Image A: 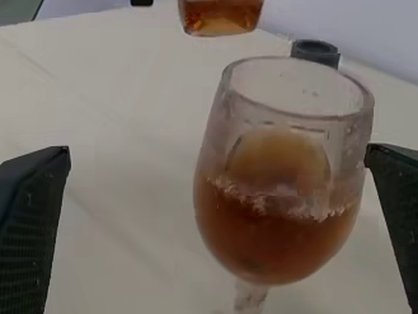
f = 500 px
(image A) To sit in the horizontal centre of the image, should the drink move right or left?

Left

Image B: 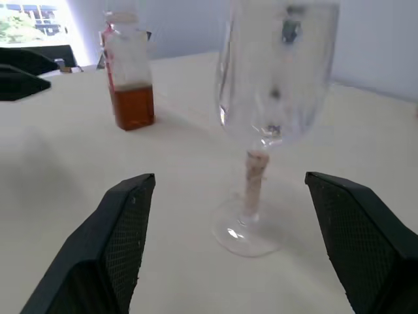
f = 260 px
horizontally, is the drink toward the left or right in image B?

Left

